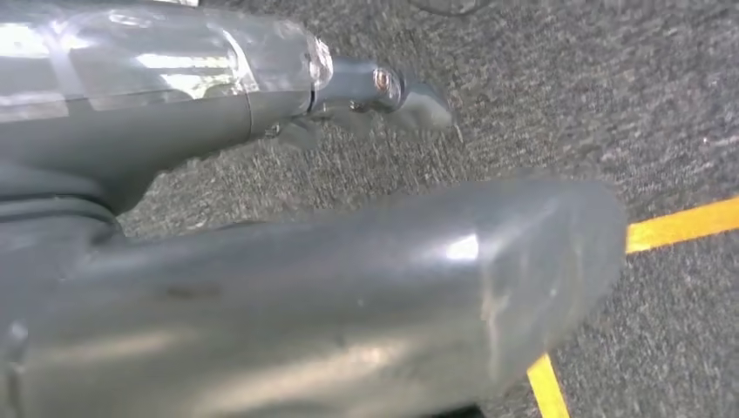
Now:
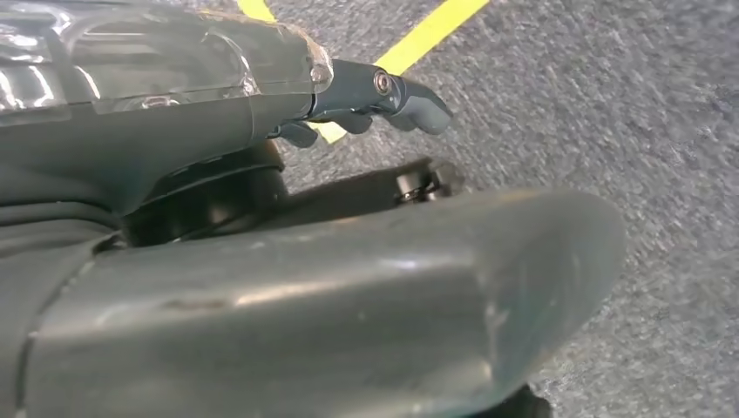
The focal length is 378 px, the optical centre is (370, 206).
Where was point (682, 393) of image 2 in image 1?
out of view
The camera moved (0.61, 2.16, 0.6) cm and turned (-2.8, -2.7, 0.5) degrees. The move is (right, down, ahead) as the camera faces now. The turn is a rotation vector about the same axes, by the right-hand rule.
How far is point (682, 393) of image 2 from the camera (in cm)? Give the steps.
In image 1: out of view, so can't triangulate
Depth ~ 42.3 cm
